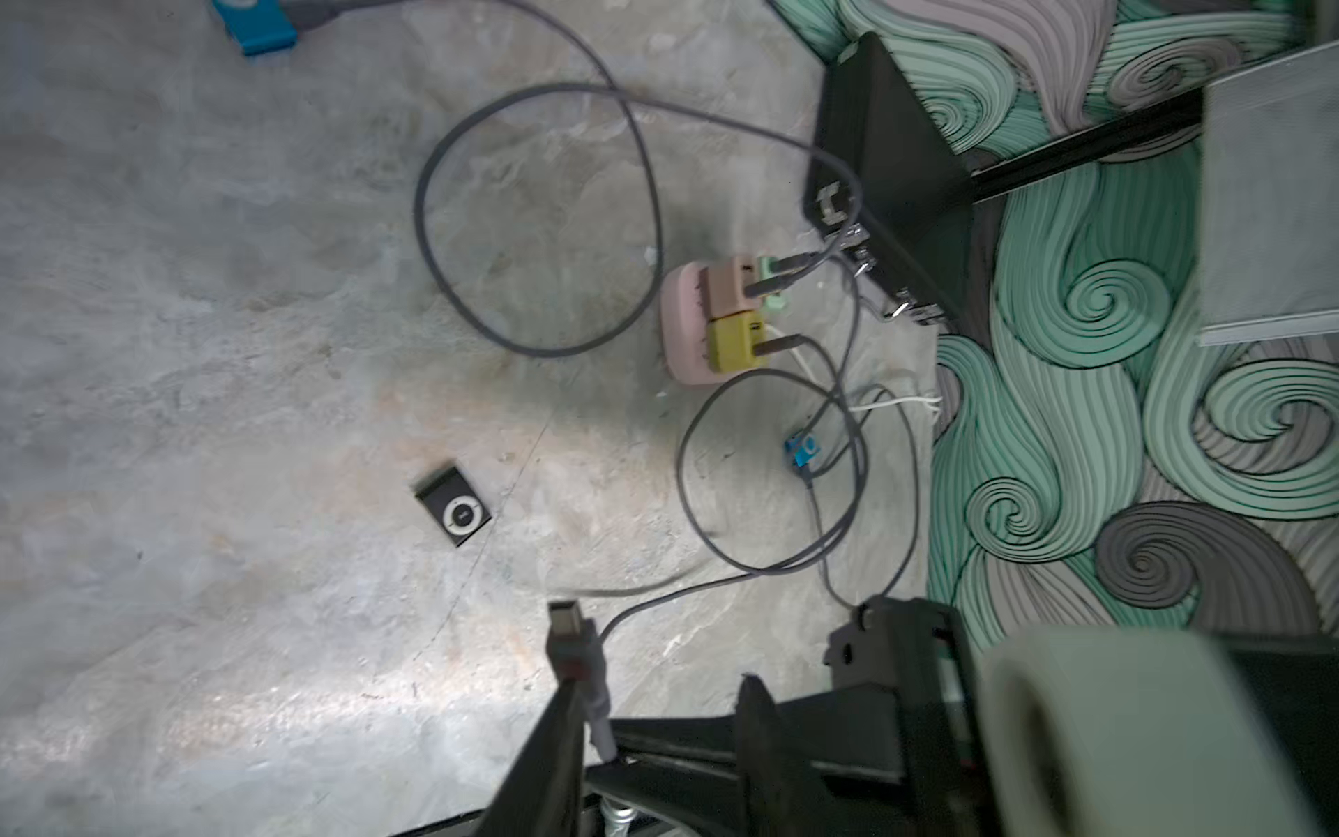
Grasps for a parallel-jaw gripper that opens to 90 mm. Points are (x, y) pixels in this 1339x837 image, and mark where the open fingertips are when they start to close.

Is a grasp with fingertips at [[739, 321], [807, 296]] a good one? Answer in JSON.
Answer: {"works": false, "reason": "slips"}

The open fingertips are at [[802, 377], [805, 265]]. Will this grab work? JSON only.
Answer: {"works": false, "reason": "finger_hits_object"}

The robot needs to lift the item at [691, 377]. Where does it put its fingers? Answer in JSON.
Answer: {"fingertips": [[769, 250], [773, 364]]}

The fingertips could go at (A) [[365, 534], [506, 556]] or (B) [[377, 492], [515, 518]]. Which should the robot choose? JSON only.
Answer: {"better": "B", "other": "slips"}

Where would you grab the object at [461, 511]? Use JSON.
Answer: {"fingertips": [[417, 534], [485, 479]]}

